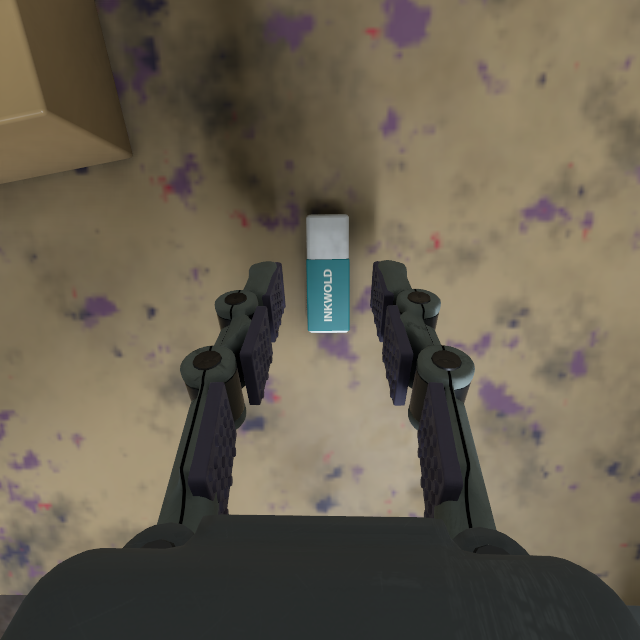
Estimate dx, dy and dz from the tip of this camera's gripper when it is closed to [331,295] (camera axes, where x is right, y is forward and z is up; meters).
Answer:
(0.003, 0.046, 0.008)

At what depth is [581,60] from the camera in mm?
173

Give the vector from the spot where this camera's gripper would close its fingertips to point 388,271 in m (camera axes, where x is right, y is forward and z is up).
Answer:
(0.024, -0.002, 0.014)

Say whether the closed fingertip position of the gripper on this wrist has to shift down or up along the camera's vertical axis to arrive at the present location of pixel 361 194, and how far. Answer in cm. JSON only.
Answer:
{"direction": "up", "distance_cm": 6.2}

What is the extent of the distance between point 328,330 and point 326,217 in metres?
0.06

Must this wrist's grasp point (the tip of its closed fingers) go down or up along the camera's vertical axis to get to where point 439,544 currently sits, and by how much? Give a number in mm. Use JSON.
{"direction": "down", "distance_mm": 37}

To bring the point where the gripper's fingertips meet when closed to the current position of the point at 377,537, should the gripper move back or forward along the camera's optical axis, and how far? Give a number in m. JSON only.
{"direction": "back", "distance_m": 0.089}

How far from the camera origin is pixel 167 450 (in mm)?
218

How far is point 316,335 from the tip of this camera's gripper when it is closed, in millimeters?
64

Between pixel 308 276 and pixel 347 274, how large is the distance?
0.02 m

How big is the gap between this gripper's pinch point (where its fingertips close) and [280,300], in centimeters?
2.1

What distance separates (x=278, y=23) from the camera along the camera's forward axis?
0.572 ft

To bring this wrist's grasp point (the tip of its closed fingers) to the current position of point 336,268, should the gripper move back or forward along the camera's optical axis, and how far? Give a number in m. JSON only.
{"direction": "forward", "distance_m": 0.043}

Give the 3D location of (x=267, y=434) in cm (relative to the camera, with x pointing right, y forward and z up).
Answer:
(-3.2, 21.4, -6.9)

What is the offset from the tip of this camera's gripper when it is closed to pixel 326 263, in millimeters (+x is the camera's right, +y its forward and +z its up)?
(0, 43, 24)

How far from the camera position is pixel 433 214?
7.40 inches

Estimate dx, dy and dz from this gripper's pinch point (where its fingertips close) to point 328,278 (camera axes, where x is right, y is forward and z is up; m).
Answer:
(0.002, 0.044, 0.016)

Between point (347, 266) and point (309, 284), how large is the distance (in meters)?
0.02

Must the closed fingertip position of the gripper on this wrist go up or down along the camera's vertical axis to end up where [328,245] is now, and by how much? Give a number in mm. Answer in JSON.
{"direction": "up", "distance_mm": 33}

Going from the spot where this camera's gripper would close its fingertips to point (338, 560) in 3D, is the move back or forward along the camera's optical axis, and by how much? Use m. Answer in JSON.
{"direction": "back", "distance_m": 0.094}
